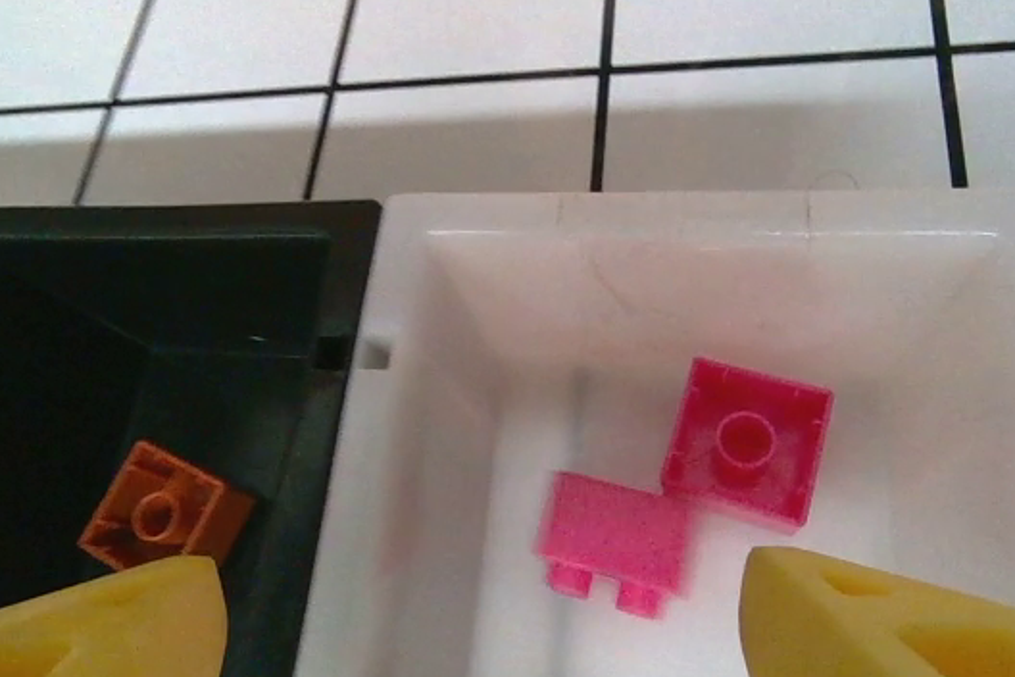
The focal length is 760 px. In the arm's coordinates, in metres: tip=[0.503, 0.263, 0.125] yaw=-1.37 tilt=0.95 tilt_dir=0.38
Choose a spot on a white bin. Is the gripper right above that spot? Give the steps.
White bin: at (500, 306)
Spot straight below the gripper: (585, 642)
Offset right in the picture: about -0.007 m
Offset up in the picture: about 0.068 m
Picture right, in the arm's axes = (cos(yaw), sin(yaw)) = (cos(-1.37), sin(-1.37)) = (0.199, -0.980)
Picture up, in the arm's axes = (-sin(yaw), cos(yaw)) = (0.980, 0.199)
Move = offset right * picture right + offset up * picture up = -0.007 * (0.199, -0.980) + 0.068 * (0.980, 0.199) = (0.065, 0.020) m
Goal = tip + move = (0.503, 0.263) + (0.065, 0.020) = (0.568, 0.283) m
Length of the move = sqrt(0.065^2 + 0.020^2) = 0.068 m
Lined up (within 0.02 m)? 0.068 >= 0.02, so no
